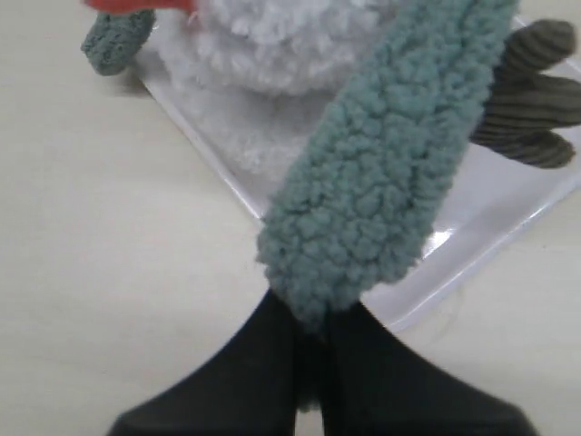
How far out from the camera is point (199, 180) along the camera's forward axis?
0.280m

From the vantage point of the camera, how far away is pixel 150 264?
0.270m

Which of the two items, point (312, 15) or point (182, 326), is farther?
point (182, 326)

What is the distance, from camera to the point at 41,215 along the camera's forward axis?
0.290 meters

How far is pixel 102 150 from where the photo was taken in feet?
0.972

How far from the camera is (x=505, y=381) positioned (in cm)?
22.3

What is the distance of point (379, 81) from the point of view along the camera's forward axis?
94mm

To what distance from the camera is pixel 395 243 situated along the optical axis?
9.7 centimetres

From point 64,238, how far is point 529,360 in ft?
0.897

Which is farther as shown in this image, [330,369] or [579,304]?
[579,304]

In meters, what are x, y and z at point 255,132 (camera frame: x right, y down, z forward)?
(-0.014, -0.028, 0.186)

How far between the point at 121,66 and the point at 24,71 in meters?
0.108

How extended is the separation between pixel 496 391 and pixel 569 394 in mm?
34

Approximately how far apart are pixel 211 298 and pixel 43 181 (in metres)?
0.141

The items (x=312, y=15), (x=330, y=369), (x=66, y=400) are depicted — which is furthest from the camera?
(x=66, y=400)

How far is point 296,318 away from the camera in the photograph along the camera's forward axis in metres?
0.095

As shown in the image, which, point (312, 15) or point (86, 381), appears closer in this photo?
point (312, 15)

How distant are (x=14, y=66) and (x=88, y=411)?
24.1cm

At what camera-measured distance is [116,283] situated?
27.1cm

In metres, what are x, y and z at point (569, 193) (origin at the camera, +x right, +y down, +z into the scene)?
(0.149, -0.004, 0.241)

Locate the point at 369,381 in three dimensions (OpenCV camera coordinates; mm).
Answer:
(11, 26, 65)

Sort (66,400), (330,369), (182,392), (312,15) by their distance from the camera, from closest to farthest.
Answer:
(182,392), (330,369), (312,15), (66,400)

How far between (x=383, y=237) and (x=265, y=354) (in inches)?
1.40
